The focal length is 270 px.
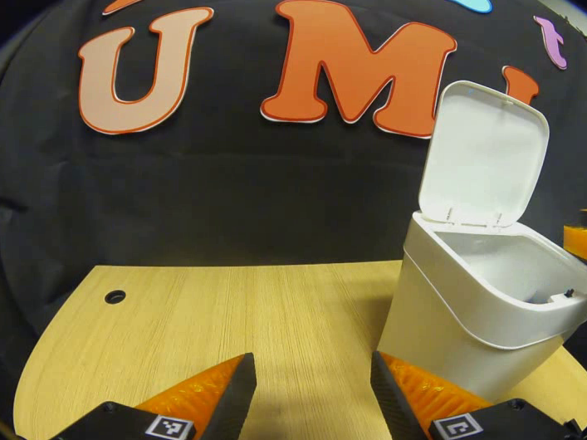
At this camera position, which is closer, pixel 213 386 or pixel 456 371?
pixel 213 386

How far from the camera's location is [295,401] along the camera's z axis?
0.31m

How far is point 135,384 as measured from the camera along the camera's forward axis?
0.973 feet

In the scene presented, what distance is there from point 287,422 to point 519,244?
1.532ft

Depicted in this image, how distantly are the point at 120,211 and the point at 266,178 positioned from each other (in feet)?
1.13

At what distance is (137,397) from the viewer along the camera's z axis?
10.79 inches

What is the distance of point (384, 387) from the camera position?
4.04 inches

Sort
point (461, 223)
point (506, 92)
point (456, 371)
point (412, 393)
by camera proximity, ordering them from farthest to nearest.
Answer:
point (506, 92) → point (461, 223) → point (456, 371) → point (412, 393)

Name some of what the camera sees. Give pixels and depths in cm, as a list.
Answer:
- white garbage bin [486,322]: 14.0 cm
- wooden counter [212,314]: 49.7 cm

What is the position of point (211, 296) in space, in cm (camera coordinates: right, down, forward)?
(-18.5, 19.0, 54.8)

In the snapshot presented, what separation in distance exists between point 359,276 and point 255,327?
313 millimetres

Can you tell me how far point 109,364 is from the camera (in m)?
0.32

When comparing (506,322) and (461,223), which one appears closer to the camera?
(506,322)

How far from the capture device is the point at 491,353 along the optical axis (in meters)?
0.14

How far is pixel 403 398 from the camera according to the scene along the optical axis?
0.272 ft

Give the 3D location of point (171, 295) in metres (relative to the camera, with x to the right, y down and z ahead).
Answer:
(-0.280, 0.186, 0.536)

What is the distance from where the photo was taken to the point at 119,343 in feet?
1.23

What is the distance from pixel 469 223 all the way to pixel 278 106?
15.38 inches
